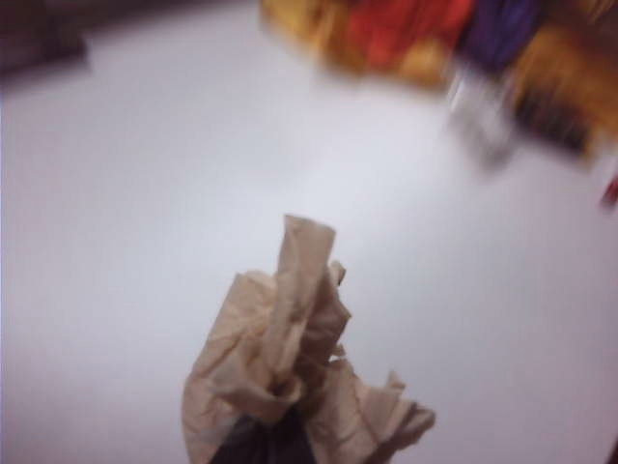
How far from the camera would you say the spot at pixel (x=274, y=266) is, in centimeters? -> 36.0
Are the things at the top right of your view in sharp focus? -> No, the things at the top right are blurry.
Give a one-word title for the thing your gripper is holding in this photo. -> Paper
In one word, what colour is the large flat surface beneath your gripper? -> White
